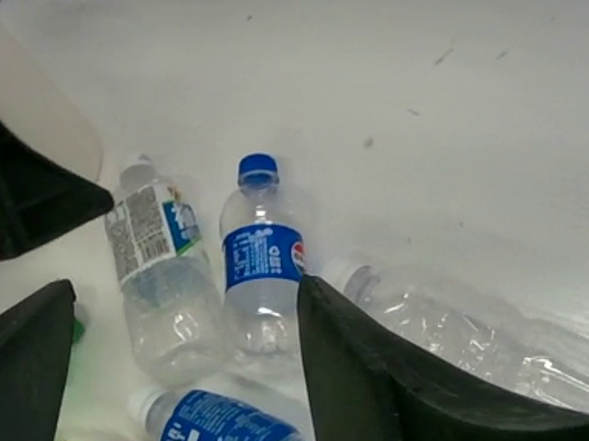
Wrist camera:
Q1. Which direction, right or left, would you tug the bottle near x=170, y=293 to get it nearer the middle of the image?
Options: right | left
A1. right

Q2. If the camera had to dodge the bottle near x=170, y=293, which way should it dodge, right or left?
Options: left | right
A2. right

Q3. Which direction, right or left, would you tug the white cap near x=139, y=401 to get it farther from the middle of the image?
Options: left | right
A3. left

